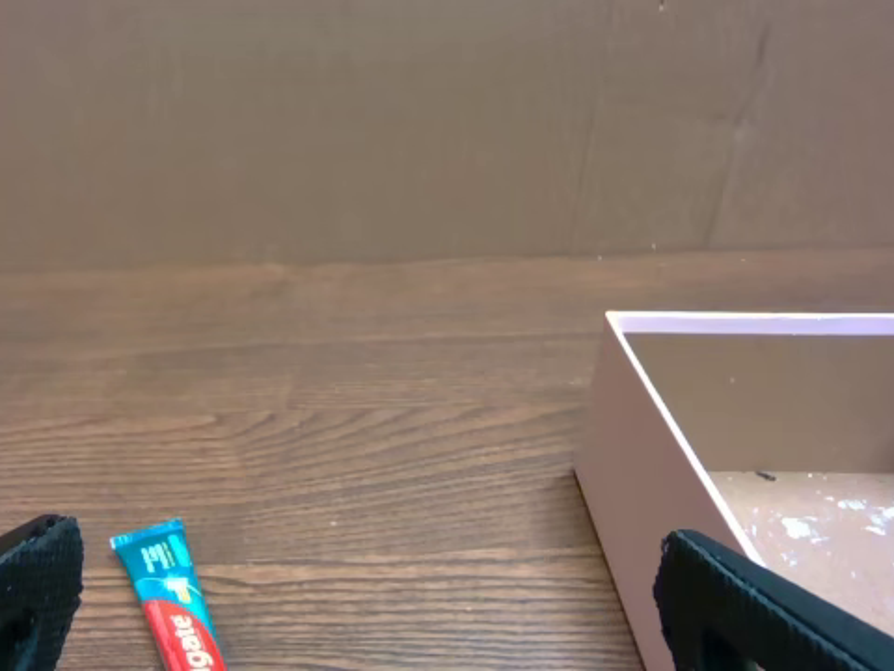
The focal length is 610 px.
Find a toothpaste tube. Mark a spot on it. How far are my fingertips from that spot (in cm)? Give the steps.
Where the fingertips would meet: at (360, 550), depth ≈ 9.5 cm
Toothpaste tube: at (151, 548), depth ≈ 29.1 cm
Forward = object depth - fingertip depth = 29.1 - 9.5 = 19.6 cm
Right of the fingertips ≈ -10.3 cm
Down from the fingertips ≈ 6.9 cm
Distance = √(forward² + right² + down²) = √(19.6² + (-10.3)² + 6.9²) = 23.2 cm
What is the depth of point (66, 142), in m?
0.533
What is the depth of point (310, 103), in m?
0.526
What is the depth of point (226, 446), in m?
0.371
